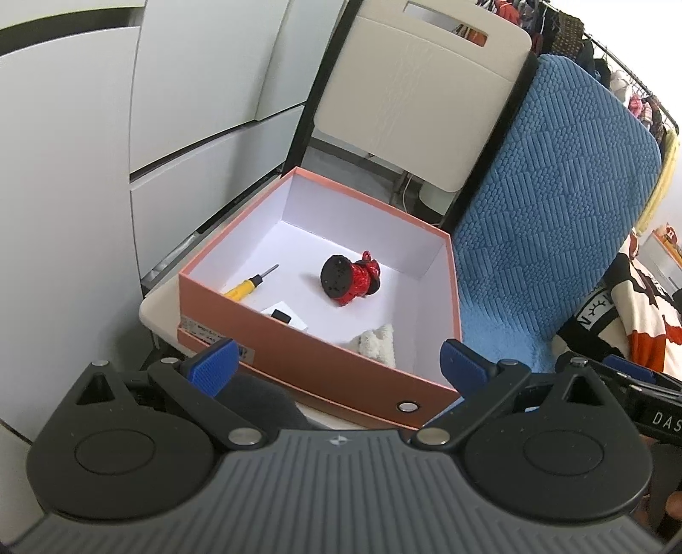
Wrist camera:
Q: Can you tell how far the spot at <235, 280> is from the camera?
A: approx. 45.2 centimetres
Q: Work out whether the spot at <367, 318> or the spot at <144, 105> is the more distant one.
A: the spot at <367, 318>
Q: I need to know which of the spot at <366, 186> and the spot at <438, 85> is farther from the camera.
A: the spot at <366, 186>
